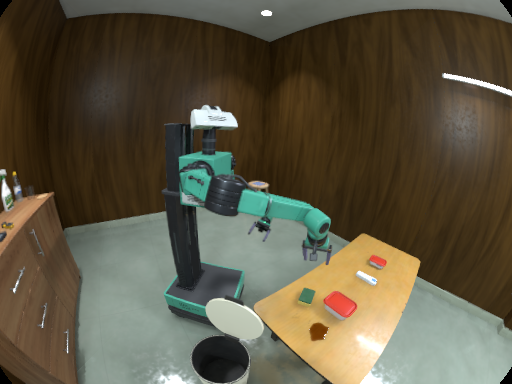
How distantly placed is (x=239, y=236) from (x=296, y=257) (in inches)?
27.32

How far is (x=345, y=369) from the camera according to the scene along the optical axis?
0.412 meters

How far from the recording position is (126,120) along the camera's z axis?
1677 mm

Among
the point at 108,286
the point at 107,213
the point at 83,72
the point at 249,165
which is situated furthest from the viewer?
the point at 249,165

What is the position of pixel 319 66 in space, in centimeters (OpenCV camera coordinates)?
(77.0, -152.3, 182.3)

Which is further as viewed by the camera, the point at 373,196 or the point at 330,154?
the point at 330,154

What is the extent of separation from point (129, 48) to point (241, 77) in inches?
63.16

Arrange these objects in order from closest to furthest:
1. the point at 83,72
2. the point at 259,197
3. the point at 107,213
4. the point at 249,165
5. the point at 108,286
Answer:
the point at 259,197, the point at 108,286, the point at 83,72, the point at 107,213, the point at 249,165

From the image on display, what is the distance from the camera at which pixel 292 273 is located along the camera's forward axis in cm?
154.7

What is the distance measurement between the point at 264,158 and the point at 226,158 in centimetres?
213.8

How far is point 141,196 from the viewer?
2.053 metres

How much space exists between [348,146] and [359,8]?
1640mm

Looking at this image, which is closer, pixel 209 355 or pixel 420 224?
pixel 209 355

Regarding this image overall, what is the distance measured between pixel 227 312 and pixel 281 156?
2.288 m

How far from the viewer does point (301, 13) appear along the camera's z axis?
4.776 ft

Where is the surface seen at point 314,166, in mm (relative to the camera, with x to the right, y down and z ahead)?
(711, -310, 2184)

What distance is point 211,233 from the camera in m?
2.102

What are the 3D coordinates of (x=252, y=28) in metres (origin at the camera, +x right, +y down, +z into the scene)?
(-0.050, -2.338, 1.953)

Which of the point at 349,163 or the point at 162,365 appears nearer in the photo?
the point at 162,365

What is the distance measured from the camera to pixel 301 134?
2.267 meters

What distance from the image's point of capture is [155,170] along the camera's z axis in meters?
2.080

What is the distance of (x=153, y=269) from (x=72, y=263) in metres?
0.763

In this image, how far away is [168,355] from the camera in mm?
704
